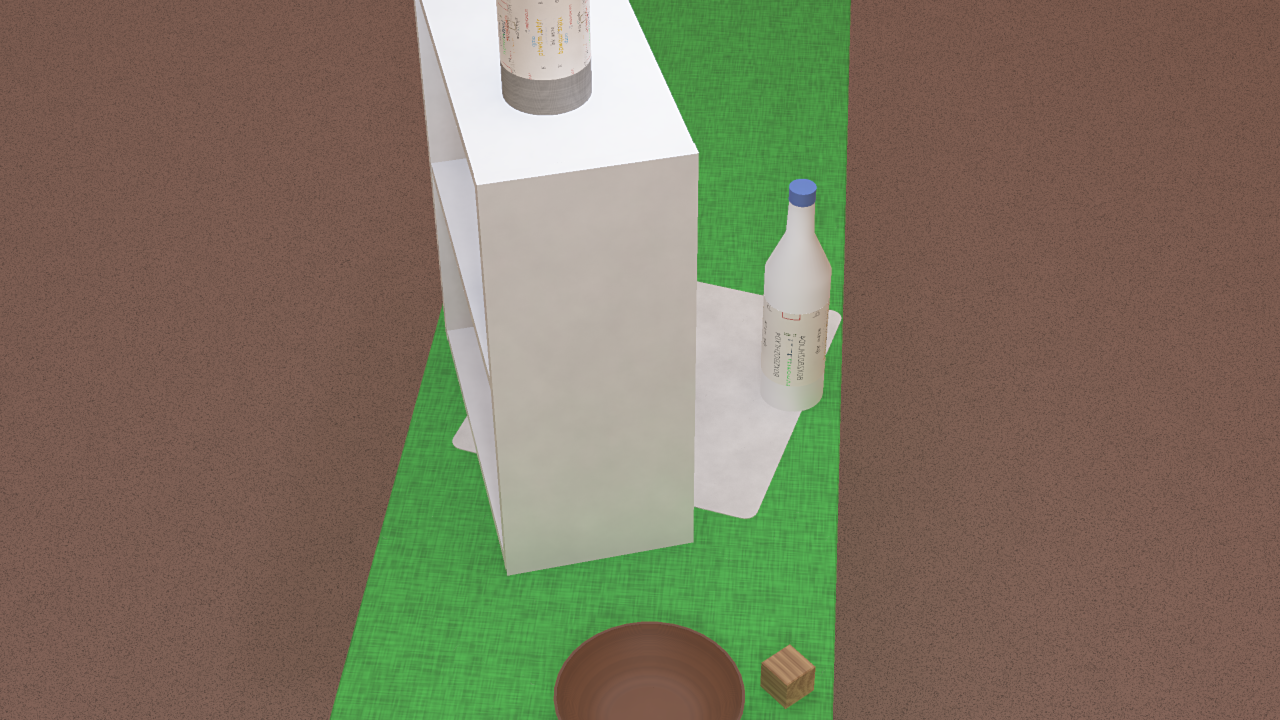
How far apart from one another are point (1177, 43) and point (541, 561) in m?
2.629

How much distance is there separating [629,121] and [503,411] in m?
0.325

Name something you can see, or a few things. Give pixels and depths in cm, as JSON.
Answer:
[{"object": "cube", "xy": [787, 676], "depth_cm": 194.9}]

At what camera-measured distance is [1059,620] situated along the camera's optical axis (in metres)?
2.965

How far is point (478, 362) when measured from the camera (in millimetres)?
2351

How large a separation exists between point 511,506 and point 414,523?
0.580ft

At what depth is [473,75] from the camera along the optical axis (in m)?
1.908

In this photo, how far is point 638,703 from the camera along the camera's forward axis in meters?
1.969

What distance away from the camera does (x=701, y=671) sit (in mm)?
1983

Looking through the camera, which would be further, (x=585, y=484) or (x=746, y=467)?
(x=746, y=467)

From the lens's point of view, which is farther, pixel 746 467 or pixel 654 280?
pixel 746 467

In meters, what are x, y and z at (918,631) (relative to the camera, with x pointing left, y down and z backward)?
(-0.424, 0.414, -2.950)

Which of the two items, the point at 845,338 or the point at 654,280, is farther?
the point at 845,338

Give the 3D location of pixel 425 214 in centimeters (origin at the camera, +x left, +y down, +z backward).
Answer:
(41.7, -28.3, -376.8)

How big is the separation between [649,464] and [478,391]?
0.339 m

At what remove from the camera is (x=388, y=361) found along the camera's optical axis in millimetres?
3437

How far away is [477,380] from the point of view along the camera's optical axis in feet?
7.632

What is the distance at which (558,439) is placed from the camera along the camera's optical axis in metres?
1.995
